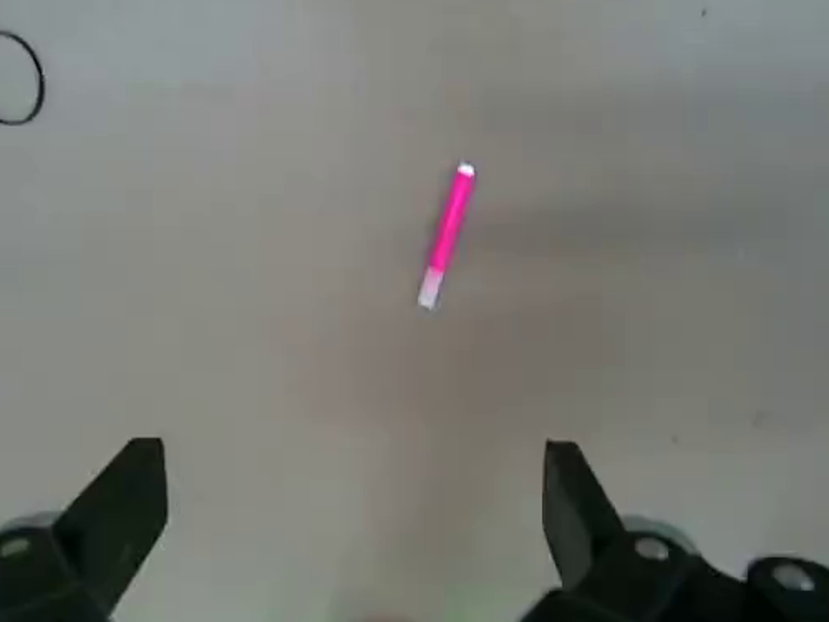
how far should the hand go to the side and up or down to be in front of the pink marker seen at (446,238)
In centimeters, please.
right: 4.9 centimeters / up: 0.1 centimeters
Estimate how far from the lens the pink marker seen at (446,238) is. In centimeters, please.
approximately 57.2 centimeters
